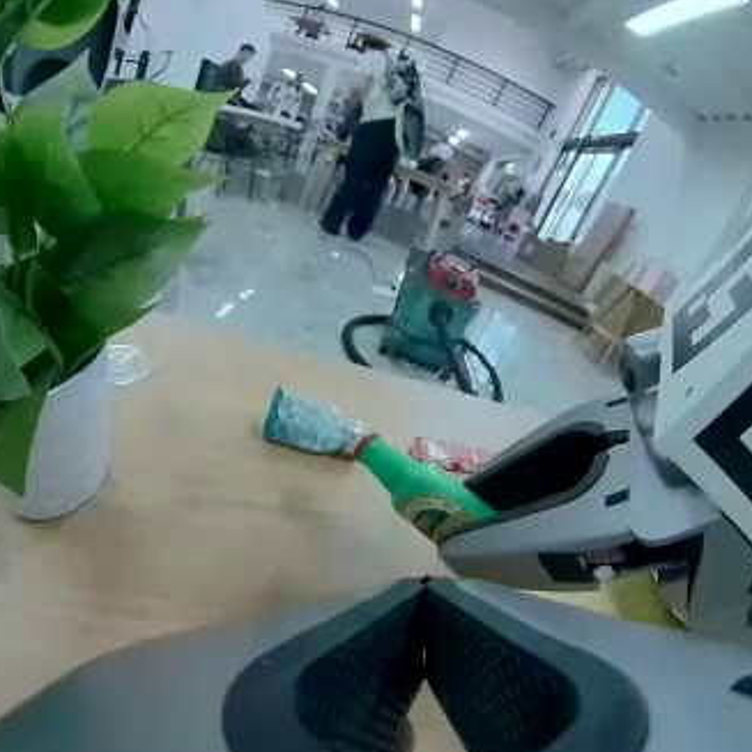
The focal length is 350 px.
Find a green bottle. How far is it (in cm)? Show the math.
Position in the image: (424, 493)
Opposite edges: (401, 511), (437, 467)
Size in pixels = √((437 − 401)² + (511 − 467)²) = 57 px
Physical size ≈ 3.2 cm
Distance = focal length × physical size ÷ size in pixels = 350 × 3.2 ÷ 57 = 19.6 cm
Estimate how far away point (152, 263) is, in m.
0.13
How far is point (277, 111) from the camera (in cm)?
275.2
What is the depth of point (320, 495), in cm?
24.4
